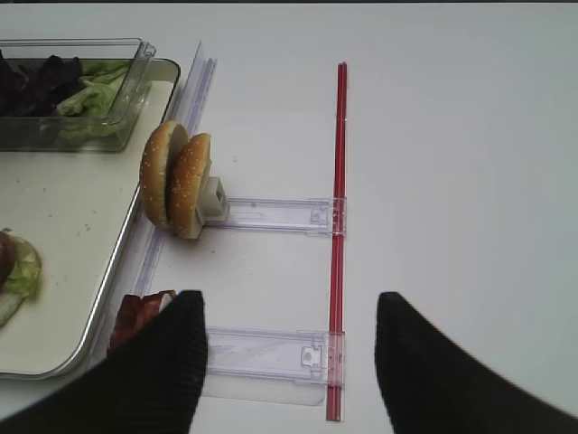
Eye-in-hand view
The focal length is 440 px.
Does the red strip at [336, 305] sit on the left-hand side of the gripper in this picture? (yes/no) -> no
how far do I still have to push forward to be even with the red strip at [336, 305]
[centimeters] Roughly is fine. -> 18
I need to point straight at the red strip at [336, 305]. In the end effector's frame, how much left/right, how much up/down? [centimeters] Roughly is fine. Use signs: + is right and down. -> (4, 13)
